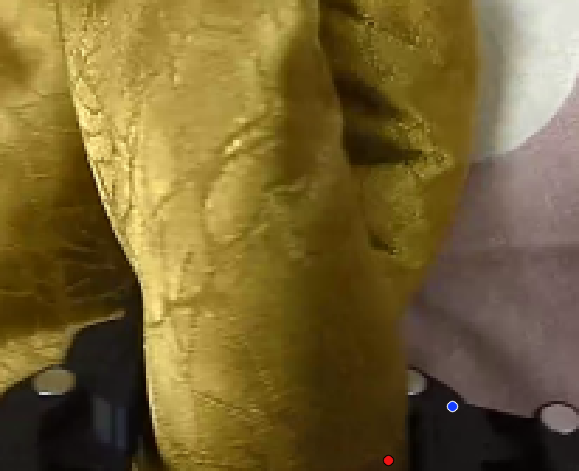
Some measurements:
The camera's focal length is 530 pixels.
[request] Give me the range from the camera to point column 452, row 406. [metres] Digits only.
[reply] 0.081
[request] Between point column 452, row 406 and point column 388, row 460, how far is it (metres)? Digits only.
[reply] 0.016
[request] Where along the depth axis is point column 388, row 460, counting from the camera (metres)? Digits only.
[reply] 0.073
